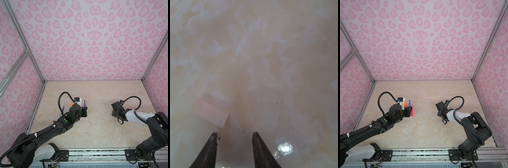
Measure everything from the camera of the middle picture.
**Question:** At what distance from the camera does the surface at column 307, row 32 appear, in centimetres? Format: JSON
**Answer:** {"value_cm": 12.6}

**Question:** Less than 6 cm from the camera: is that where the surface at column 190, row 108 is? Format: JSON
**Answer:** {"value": false}

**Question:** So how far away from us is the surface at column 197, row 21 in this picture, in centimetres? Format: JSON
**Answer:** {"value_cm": 10.9}

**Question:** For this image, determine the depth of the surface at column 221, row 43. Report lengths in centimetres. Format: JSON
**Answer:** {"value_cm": 11.0}

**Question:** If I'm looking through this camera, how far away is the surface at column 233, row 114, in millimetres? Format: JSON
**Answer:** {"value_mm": 103}

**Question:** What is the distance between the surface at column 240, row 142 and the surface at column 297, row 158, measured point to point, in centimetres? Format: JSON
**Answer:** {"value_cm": 5.9}

